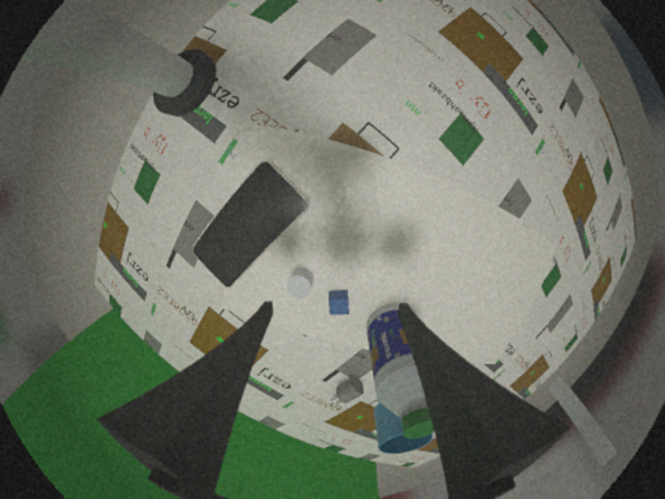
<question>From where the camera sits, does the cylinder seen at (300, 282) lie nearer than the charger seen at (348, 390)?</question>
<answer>Yep.</answer>
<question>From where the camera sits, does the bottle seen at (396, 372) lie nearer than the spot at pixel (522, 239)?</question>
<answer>Yep.</answer>
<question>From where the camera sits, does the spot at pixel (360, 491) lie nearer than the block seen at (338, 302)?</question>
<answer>Nope.</answer>
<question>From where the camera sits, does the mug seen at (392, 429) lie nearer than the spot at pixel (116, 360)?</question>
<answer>Yep.</answer>
